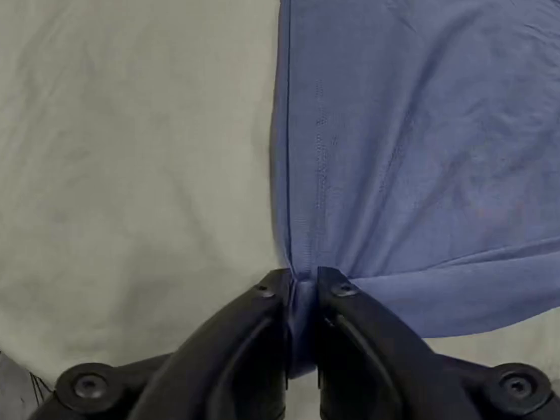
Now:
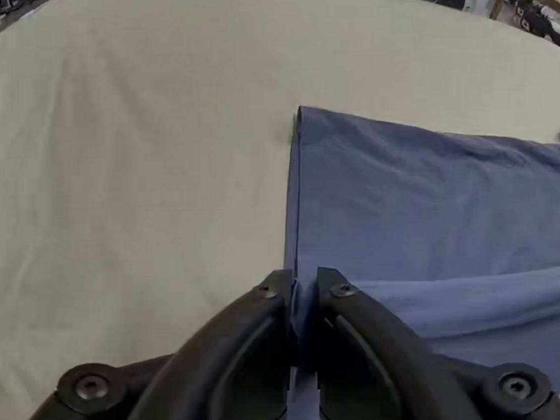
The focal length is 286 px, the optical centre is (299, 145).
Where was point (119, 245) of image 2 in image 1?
out of view
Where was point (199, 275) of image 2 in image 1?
out of view
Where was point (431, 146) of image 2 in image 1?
out of view
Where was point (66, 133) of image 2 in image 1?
out of view
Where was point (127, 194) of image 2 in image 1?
out of view
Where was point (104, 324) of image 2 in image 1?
[136, 18]
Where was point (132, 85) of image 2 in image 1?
out of view
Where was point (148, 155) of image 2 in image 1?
out of view
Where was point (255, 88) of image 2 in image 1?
out of view
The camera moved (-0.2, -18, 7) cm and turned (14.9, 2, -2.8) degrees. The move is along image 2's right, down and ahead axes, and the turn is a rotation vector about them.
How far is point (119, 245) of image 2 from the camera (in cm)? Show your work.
Match in image 1: out of view, so can't triangulate
Depth by eye ≈ 18.1 cm
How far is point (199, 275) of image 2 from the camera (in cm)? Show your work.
Match in image 1: out of view, so can't triangulate
Depth by eye ≈ 17.9 cm
